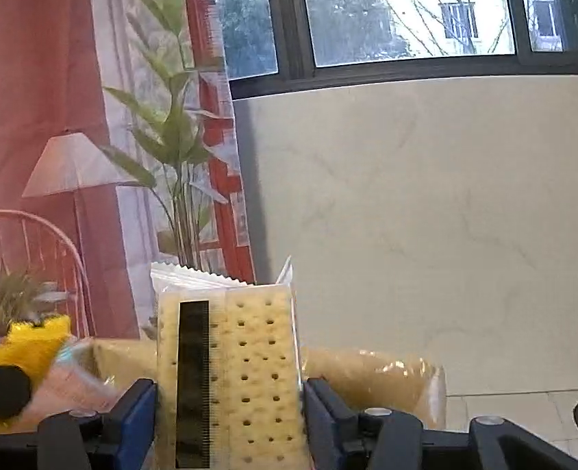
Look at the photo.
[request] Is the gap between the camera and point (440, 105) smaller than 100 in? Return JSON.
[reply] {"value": true}
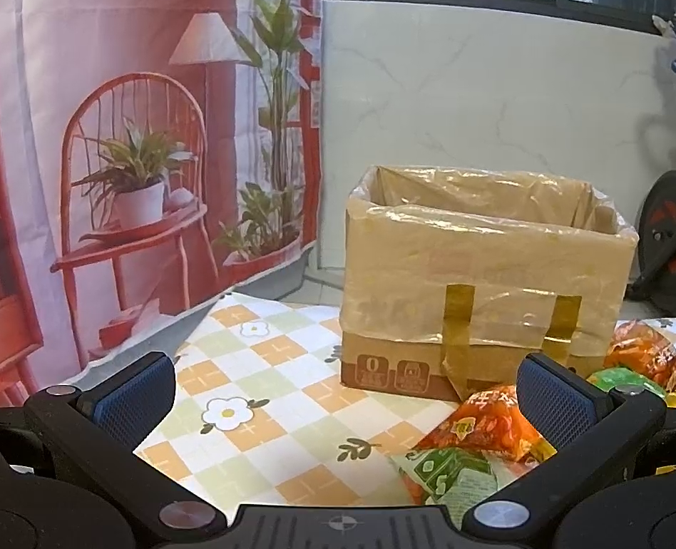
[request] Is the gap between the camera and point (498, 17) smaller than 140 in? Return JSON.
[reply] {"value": true}
